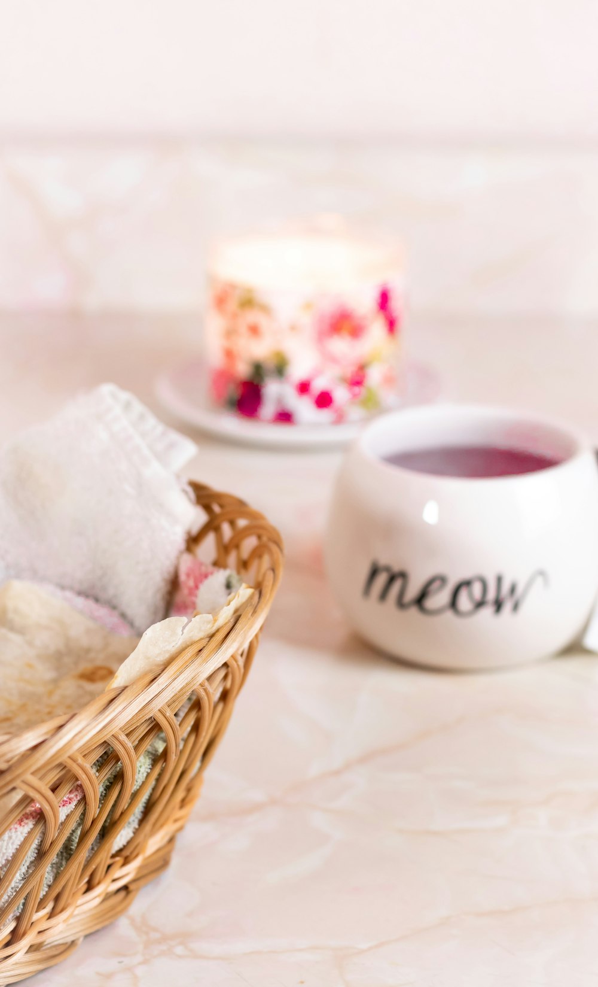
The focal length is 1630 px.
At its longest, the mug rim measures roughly 8.9 cm.
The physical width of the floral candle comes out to 9.4 cm.
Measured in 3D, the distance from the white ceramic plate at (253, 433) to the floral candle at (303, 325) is 5.6 cm.
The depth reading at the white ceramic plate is 78.5 cm.
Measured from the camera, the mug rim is 64.0 cm away.
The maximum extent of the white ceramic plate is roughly 13.4 cm.
